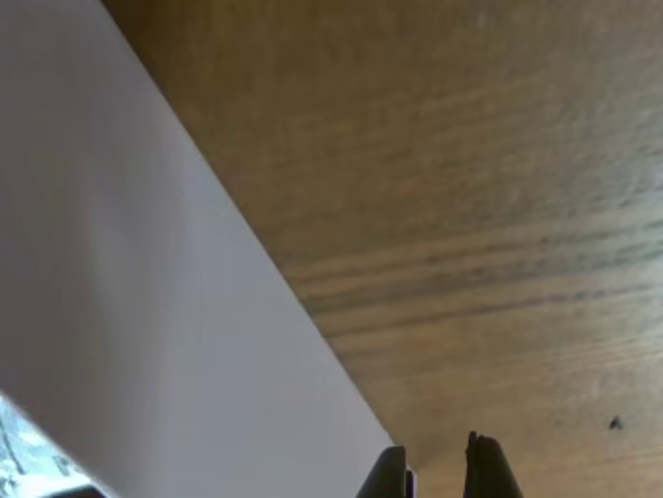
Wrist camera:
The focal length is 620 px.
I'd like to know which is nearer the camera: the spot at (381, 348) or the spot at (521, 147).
spot at (521, 147)
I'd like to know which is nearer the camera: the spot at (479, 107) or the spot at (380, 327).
spot at (479, 107)
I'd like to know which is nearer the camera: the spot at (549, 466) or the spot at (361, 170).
spot at (361, 170)
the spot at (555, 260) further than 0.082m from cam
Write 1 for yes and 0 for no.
1
